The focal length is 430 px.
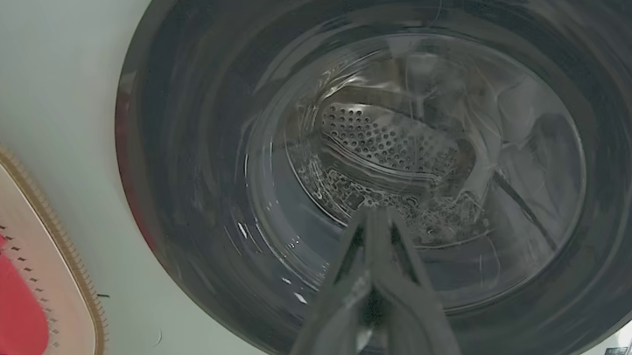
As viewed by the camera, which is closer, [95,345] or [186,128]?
[186,128]

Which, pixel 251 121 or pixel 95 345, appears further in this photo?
pixel 95 345

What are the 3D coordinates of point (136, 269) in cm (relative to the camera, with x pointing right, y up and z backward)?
(-20.4, -10.7, -51.2)

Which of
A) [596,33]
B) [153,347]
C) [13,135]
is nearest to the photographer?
[596,33]

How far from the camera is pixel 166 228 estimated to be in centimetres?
41.1

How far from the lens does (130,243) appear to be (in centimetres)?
49.0

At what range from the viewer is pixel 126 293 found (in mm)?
542

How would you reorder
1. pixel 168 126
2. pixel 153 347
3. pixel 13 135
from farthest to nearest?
pixel 153 347 > pixel 13 135 > pixel 168 126

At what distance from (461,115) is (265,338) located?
1.057 feet

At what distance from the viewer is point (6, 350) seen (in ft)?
1.376

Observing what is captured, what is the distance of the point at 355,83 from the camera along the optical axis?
361mm

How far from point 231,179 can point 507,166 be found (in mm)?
245

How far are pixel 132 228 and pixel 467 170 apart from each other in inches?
13.82

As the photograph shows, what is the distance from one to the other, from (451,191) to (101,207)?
35.6cm

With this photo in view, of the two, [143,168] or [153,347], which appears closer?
[143,168]

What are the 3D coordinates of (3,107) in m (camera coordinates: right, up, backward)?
(-0.285, 0.063, -0.426)

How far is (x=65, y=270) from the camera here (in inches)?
17.24

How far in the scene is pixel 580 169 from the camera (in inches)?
12.48

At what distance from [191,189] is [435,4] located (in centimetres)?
25.0

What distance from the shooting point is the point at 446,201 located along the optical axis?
1.334 ft

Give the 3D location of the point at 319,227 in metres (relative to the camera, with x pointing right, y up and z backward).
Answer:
(0.005, -0.054, -0.457)

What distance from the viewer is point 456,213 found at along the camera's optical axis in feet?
1.342

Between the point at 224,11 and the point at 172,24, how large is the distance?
0.122 ft
